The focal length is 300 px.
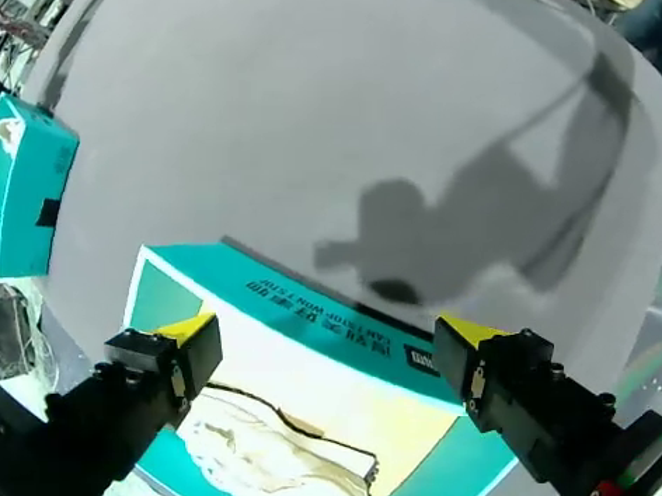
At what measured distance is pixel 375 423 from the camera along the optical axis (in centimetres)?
32.6

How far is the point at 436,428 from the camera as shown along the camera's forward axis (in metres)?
0.316

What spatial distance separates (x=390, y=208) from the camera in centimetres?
31.7

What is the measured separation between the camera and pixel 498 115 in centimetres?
29.1

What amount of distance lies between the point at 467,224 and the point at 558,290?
0.158m

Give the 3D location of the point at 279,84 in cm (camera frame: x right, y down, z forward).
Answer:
(-6.6, -20.3, 32.9)

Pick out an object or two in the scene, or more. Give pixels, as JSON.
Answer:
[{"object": "beige shoe", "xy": [274, 467]}]

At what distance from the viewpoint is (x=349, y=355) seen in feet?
0.685

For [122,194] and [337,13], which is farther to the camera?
[122,194]

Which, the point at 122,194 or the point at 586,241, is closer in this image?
the point at 586,241

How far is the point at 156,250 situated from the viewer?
0.215m

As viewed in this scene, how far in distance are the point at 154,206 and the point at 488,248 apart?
43.2cm

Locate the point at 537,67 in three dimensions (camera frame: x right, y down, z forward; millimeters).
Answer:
(285, -237, 275)

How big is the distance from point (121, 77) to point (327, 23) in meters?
0.384

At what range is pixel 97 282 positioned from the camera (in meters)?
0.387

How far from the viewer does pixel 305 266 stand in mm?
333

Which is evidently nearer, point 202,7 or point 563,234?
point 563,234

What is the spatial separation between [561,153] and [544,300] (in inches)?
7.42
